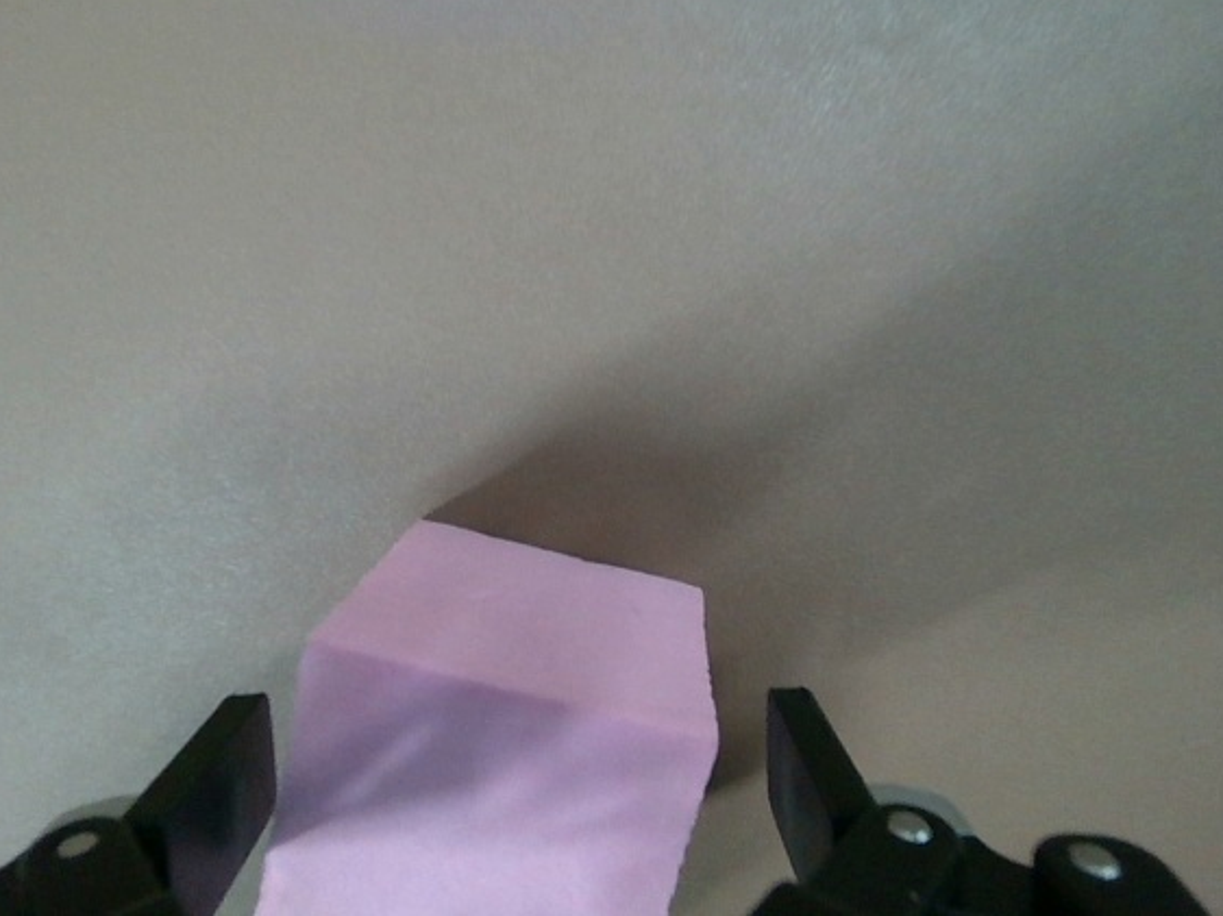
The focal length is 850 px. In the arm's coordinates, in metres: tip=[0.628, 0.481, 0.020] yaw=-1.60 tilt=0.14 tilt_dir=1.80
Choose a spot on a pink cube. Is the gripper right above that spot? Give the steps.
Pink cube: pixel (510, 723)
Spot straight below the gripper: (522, 703)
Gap right in the picture ≈ 0.006 m
Gap up in the picture ≈ 0.017 m (as if seen from straight overhead; perspective puts the point's pixel below the landing spot)
Picture right, in the arm's axes = (cos(yaw), sin(yaw)) = (cos(-1.60), sin(-1.60)) = (-0.029, -1.000)
Picture up, in the arm's axes = (-sin(yaw), cos(yaw)) = (1.000, -0.029)
Move = gap right · picture right + gap up · picture up = 0.006 · (-0.029, -1.000) + 0.017 · (1.000, -0.029) = (0.017, -0.006) m
Target = tip + move = (0.628, 0.481) + (0.017, -0.006) = (0.645, 0.475) m
Length of the move = √(0.017² + (-0.006)²) = 0.018 m
Lined up (within 0.02 m)? 0.018 < 0.02, so yes
